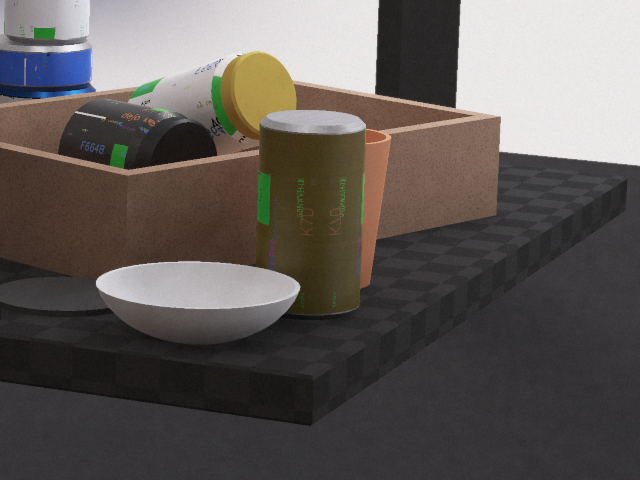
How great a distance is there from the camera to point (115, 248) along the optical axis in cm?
165.0

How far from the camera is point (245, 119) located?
1842mm

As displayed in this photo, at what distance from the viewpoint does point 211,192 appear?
169.3 centimetres

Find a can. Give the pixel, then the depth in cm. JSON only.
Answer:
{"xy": [312, 208], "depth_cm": 156.9}

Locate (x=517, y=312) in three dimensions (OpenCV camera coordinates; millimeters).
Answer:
(364, 133, 4729)

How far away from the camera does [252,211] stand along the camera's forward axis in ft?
5.660

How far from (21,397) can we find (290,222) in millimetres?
2545

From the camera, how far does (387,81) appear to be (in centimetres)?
499.5

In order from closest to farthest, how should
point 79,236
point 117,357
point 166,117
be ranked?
1. point 117,357
2. point 79,236
3. point 166,117

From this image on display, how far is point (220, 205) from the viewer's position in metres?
1.701

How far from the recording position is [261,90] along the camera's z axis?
6.094 ft

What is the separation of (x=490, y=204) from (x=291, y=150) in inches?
15.06

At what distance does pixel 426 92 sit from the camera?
5147 millimetres

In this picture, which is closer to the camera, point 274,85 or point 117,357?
point 117,357

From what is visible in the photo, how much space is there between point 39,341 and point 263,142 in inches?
7.38

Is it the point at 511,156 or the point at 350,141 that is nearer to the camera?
the point at 350,141

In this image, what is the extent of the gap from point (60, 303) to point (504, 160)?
4.701 meters

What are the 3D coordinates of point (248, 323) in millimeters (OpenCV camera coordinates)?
(-42, 49, 1501)
